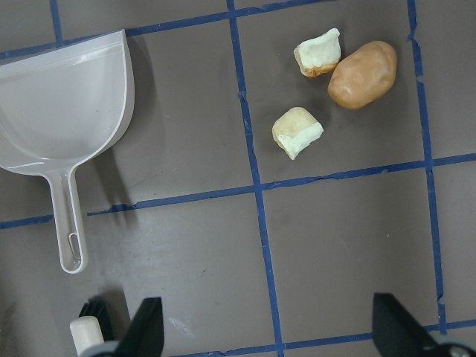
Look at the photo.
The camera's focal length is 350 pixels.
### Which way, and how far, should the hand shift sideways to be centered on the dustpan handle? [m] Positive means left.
0.224

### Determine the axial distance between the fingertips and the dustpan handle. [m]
0.266

